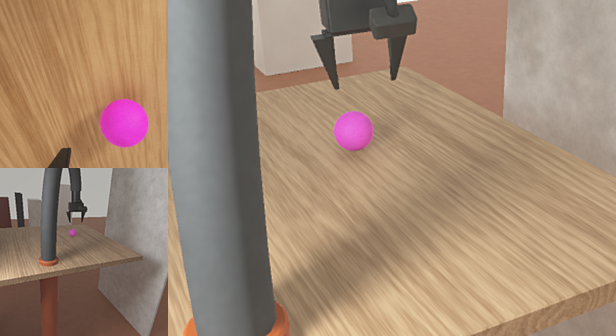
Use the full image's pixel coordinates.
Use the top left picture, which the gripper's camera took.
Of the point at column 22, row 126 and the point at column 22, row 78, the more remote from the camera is the point at column 22, row 126.
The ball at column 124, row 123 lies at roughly 18.2 cm from the camera.
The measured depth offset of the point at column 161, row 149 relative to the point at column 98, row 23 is 6.7 cm.
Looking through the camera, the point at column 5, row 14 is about 19.8 cm away.
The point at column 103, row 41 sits 19.9 cm from the camera.
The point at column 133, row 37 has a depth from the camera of 19.4 cm.
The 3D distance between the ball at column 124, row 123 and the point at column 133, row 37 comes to 9.2 cm.
